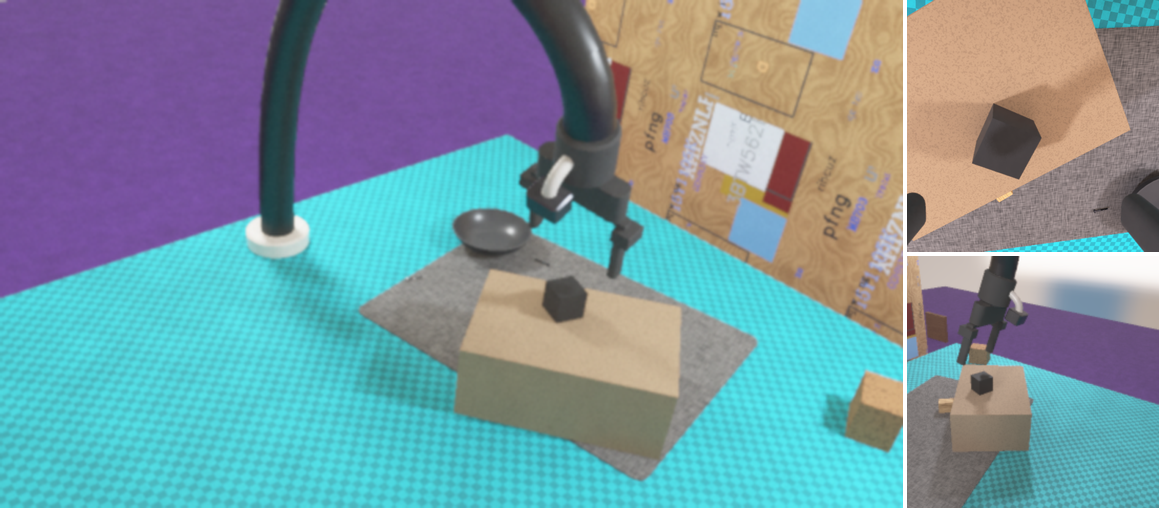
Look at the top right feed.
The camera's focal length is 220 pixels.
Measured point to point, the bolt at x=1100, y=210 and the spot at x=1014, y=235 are 146 mm apart.
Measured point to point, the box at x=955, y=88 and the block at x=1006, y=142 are 60 mm apart.
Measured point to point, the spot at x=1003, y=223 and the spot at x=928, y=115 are 241 mm apart.
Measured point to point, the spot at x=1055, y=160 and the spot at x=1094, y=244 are 280 mm apart.
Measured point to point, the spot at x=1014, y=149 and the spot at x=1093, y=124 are 81 mm apart.
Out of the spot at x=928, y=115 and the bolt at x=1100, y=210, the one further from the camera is the bolt at x=1100, y=210.
